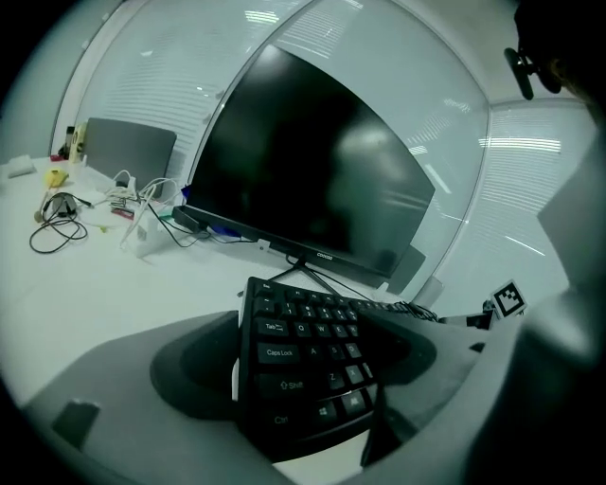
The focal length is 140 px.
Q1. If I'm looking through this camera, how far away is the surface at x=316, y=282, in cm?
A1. 41.8 centimetres

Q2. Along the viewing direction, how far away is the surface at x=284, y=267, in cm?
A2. 41.9 centimetres

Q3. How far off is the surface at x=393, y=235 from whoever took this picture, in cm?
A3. 37.9 centimetres

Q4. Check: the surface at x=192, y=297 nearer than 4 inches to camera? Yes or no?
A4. no

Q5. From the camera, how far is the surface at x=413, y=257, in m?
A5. 0.534 metres

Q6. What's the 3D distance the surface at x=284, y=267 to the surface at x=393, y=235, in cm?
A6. 33.7 centimetres

